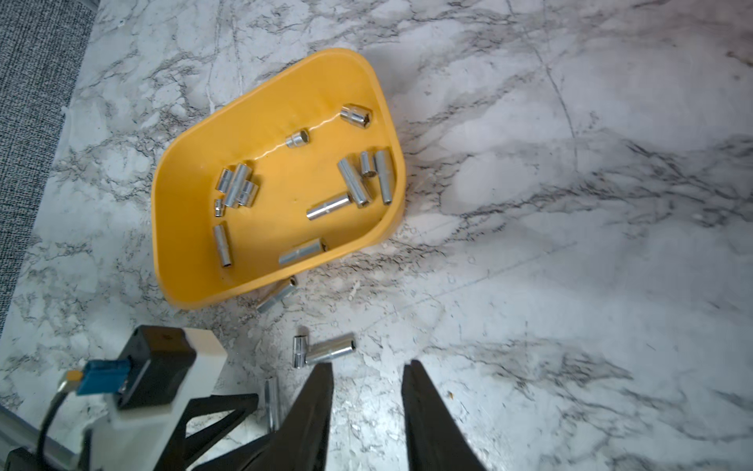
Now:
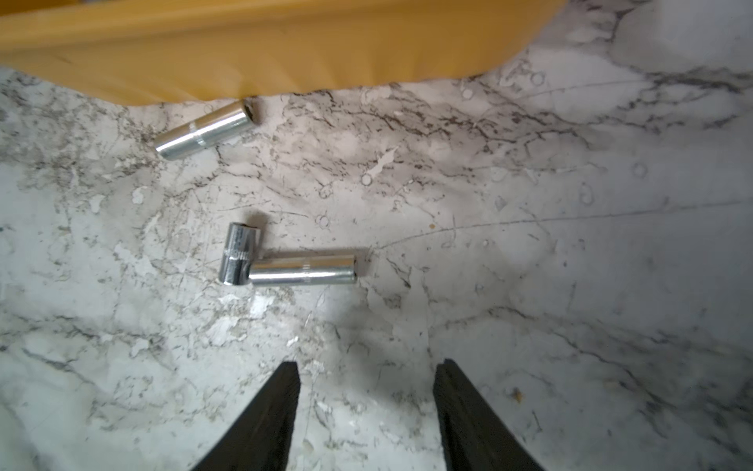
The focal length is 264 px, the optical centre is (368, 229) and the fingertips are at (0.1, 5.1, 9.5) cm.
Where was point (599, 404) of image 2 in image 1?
[493, 389]
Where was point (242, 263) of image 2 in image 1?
[302, 356]
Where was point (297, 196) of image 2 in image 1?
[321, 314]
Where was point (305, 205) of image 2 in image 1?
[325, 318]
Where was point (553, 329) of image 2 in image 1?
[457, 352]
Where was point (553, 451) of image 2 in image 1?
[478, 424]
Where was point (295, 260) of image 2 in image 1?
[325, 347]
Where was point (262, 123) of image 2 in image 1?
[299, 283]
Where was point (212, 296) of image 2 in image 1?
[291, 378]
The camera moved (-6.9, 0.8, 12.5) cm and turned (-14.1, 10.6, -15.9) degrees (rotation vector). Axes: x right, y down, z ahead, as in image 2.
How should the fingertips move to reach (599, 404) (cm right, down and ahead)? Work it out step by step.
In image 1: (493, 389)
Lens distortion: small
With the camera's turn undone = (493, 389) rotated by (14.1, -10.6, 15.9) degrees = (396, 322)
Shift in x = 396 - 599 = -203 px
Pixels from centre = 396 - 368 = 28 px
Depth = (focal length * move right - pixels from centre * move ahead) / shift = (264 * (-6.9) - 28 * 12.5) / (-203) = (-1821.6 - 350) / (-203) = -2171.6 / (-203) = 10.7 cm
Right of the camera ≈ 9.4 cm
Down from the camera ≈ 6.6 cm
Offset = (right, down, depth) - fingertips = (9.4, 6.6, 10.7) - (0.1, 5.1, 9.5) = (9.3, 1.5, 1.2) cm
If I closed now, would that point be between the fingertips? no
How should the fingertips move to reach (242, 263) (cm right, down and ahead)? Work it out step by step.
In image 1: (302, 356)
Lens distortion: small, but non-square pixels can throw off triangulation
Depth ≈ 11.8 cm
Right of the camera = (x - centre x) * depth / focal length = (242 - 368) * 11.8 / 264 = -5.6 cm
Down from the camera = (y - centre y) * depth / focal length = (263 - 229) * 11.8 / 264 = 1.5 cm
Offset = (right, down, depth) - fingertips = (-5.6, 1.5, 11.8) - (0.1, 5.1, 9.5) = (-5.7, -3.6, 2.3) cm
If I closed now, would that point be between the fingertips? no
